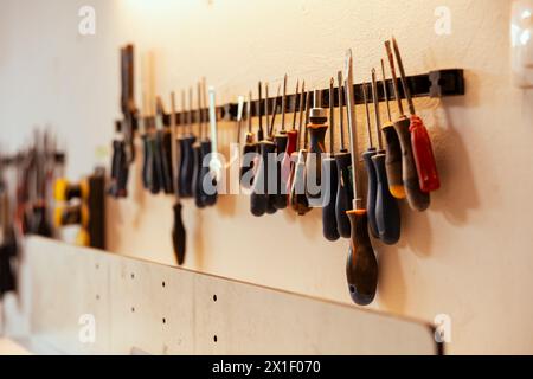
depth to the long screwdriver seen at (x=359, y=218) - 1.48m
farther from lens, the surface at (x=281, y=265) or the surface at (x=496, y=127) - the surface at (x=281, y=265)
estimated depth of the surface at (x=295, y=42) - 1.67m
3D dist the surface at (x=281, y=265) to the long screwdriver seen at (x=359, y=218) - 0.28m
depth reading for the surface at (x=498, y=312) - 1.37m
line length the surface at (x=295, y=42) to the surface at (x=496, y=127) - 0.43m
